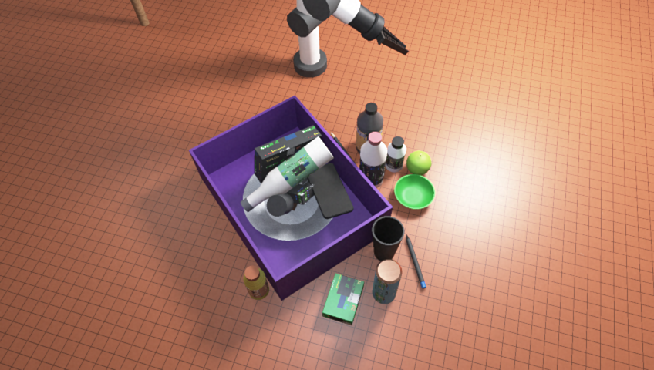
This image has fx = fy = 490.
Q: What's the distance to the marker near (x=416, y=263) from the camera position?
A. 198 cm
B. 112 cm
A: B
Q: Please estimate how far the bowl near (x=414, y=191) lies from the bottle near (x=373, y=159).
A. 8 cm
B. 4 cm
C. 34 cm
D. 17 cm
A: D
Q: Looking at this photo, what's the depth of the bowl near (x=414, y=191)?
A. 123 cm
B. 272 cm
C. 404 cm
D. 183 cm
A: A
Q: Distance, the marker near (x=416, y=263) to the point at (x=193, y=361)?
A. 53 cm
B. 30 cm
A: A
